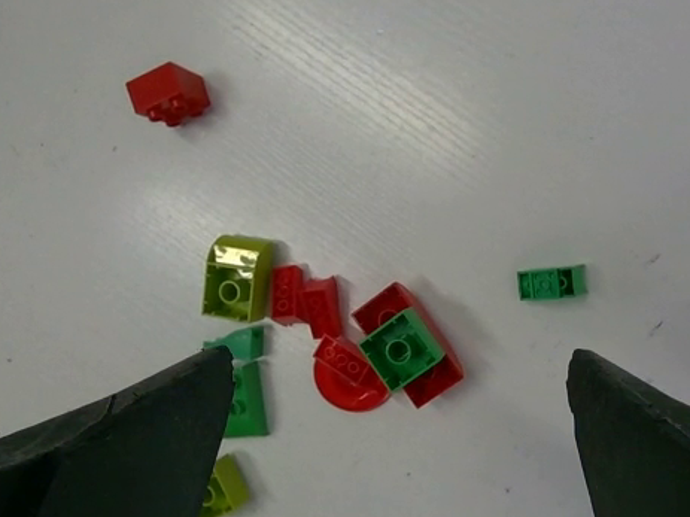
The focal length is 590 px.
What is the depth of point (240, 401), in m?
0.345
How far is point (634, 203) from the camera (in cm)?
30.8
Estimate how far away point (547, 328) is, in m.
0.323
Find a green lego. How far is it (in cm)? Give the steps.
Position in the image: (401, 347)
Edges: (375, 367), (429, 330)
Size in pixels = sqrt((429 - 375)^2 + (367 - 330)^2) = 65 px
Actual size ≈ 3.5 cm
Distance = focal length * actual size / size in pixels = 590 * 3.5 / 65 = 31.8 cm
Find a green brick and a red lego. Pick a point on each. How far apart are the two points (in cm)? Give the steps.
Green brick: pixel (246, 417), depth ≈ 34.7 cm
Red lego: pixel (170, 94), depth ≈ 32.5 cm
Gap across the image ≈ 18.9 cm
Depth gap = 34.7 - 32.5 = 2.2 cm
Straight-line distance = sqrt(gap across the image^2 + depth gap^2) = sqrt(18.9^2 + 2.2^2) = 19.0 cm
